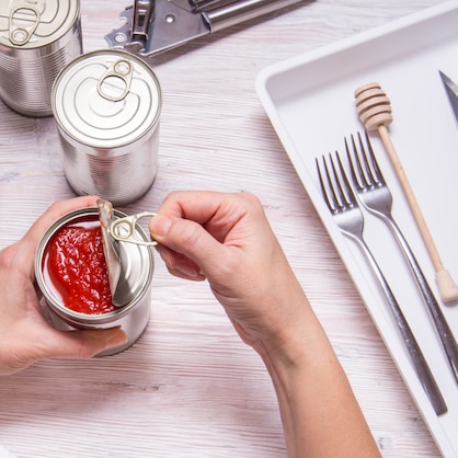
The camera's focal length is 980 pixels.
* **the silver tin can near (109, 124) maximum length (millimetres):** 101
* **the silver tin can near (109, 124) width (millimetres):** 66
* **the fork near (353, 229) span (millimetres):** 203
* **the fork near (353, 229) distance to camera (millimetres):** 703
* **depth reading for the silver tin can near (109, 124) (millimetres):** 632
